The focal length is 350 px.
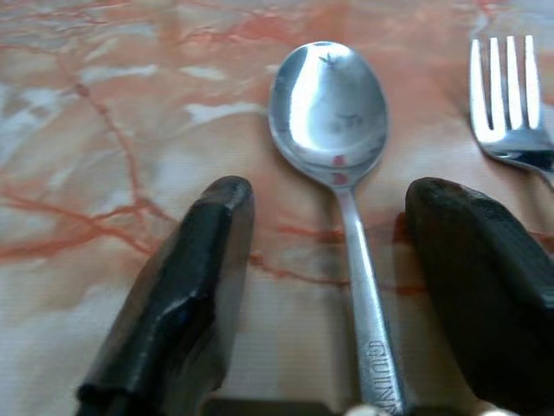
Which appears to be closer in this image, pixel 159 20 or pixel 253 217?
pixel 253 217

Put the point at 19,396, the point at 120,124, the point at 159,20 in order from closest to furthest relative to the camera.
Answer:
the point at 19,396 → the point at 120,124 → the point at 159,20

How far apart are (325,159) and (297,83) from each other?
0.032 metres

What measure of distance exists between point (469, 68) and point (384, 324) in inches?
4.43

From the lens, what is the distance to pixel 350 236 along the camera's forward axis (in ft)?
0.304

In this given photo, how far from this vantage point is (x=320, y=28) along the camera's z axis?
173mm

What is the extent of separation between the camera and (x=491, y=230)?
65 mm

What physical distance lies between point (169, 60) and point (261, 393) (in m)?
0.148

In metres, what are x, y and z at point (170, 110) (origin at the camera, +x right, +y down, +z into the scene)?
(-0.042, -0.036, 0.138)

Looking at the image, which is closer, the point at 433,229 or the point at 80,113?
the point at 433,229

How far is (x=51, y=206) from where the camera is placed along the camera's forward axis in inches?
4.37

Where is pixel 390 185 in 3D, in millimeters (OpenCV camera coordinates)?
(36, -5, 107)

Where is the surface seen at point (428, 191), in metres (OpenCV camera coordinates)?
(0.041, -0.002, 0.092)

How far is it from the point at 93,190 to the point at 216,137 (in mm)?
45

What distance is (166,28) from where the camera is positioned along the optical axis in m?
0.184

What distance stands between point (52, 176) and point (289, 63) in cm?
9.3

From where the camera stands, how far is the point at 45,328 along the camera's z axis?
0.280 feet

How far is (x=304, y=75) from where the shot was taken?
12.5 centimetres

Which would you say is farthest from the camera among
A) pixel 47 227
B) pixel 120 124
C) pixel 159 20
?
pixel 159 20

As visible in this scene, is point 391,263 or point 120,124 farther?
point 120,124

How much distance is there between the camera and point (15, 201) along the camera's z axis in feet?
0.372

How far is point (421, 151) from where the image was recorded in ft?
0.379

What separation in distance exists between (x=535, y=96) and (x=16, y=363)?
0.581 feet
